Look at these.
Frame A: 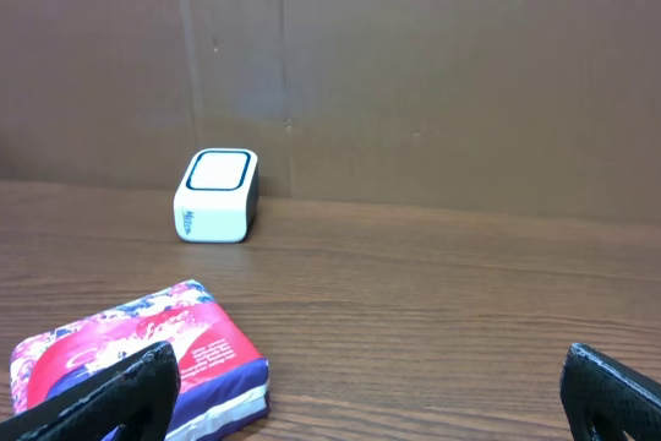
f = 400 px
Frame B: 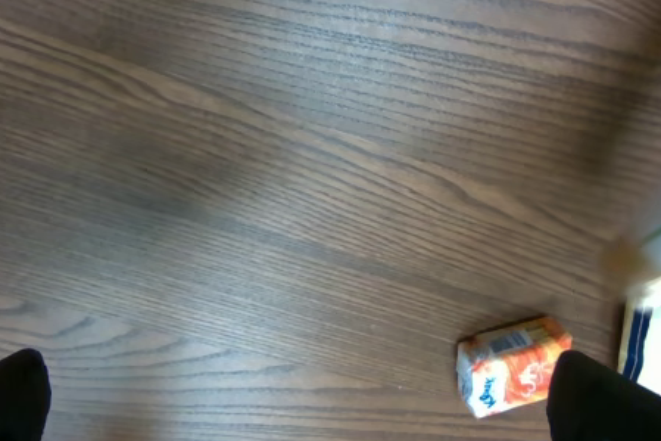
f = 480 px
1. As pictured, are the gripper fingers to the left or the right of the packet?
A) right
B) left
B)
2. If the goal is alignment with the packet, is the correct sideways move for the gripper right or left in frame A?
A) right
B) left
B)
